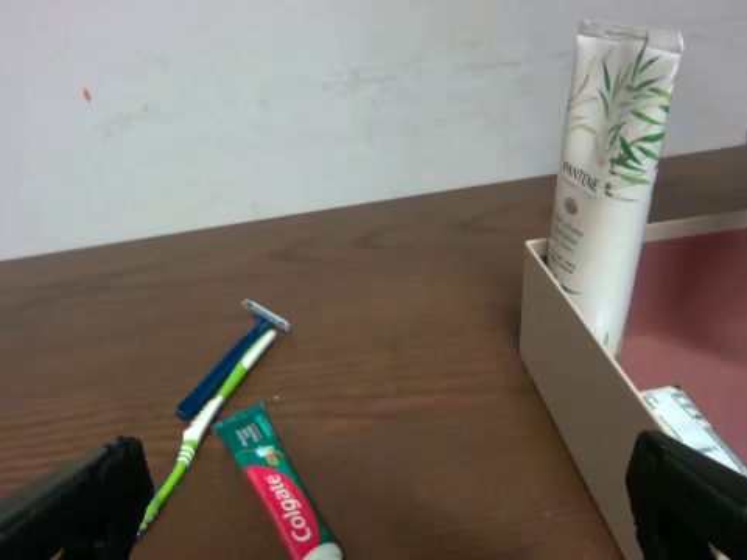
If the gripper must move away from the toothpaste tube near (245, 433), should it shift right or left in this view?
Right
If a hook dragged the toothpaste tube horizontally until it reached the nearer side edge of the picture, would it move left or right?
Left
